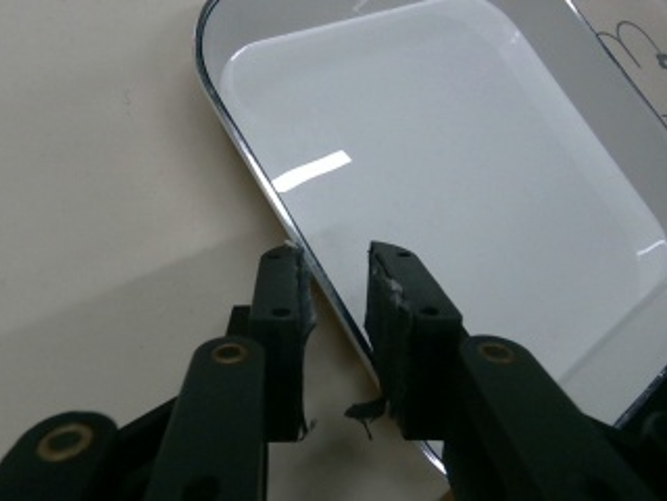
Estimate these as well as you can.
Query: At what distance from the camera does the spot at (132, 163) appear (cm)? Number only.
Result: 11.2
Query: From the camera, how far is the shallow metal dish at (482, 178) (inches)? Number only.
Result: 6.2
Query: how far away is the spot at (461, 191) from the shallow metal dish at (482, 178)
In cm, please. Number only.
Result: 1.1
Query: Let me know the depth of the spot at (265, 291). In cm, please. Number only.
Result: 7.8
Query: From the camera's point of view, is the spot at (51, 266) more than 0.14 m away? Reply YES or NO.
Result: NO
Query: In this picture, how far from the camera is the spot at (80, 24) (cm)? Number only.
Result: 11.9
